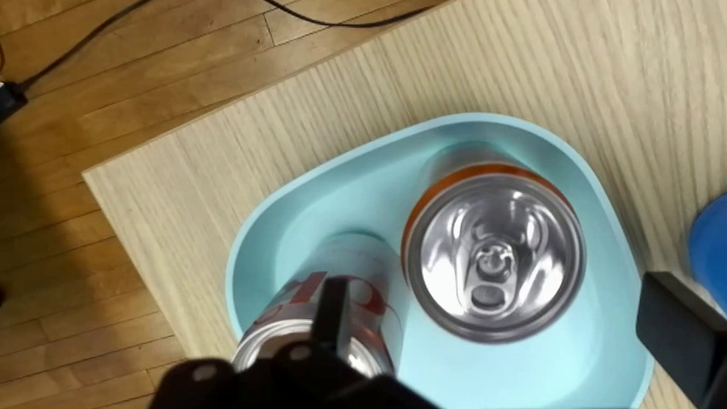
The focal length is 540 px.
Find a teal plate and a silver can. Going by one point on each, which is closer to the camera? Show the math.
Teal plate: at (576, 368), depth ≈ 28.4 cm
Silver can: at (492, 239), depth ≈ 16.0 cm
Comparison: 16.0 < 28.4
Closer: silver can
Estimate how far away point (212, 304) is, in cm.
29.7
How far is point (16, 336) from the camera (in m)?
1.18
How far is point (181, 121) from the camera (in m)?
1.00
